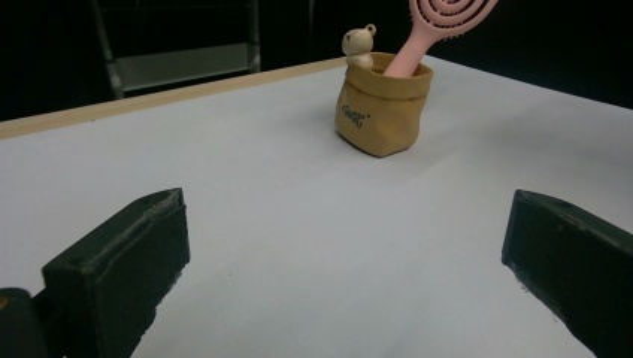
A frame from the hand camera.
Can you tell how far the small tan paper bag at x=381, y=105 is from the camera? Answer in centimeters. The camera is 28 centimeters from the small tan paper bag at x=381, y=105.
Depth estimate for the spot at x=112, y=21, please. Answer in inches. Maybe 54 inches.
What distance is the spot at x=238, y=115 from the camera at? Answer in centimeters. I'd estimate 36 centimeters.
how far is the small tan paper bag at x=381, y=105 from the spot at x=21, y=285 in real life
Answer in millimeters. Estimated: 267 millimeters.
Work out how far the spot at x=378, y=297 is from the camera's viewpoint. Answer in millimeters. The spot at x=378, y=297 sits about 185 millimeters away.
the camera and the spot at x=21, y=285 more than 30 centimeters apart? Nope.
